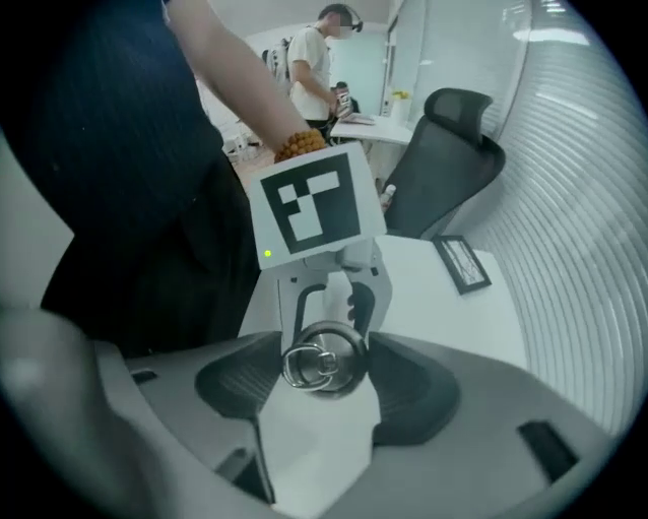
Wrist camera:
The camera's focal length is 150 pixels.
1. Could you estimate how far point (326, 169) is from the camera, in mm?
About 73 millimetres.
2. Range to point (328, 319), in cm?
About 24.0 centimetres.
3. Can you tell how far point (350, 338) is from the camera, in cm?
About 9.1 centimetres.
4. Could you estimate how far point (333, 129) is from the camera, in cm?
About 73.9 centimetres.
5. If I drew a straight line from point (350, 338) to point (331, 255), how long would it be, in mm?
About 64 millimetres.
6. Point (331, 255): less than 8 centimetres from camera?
No.
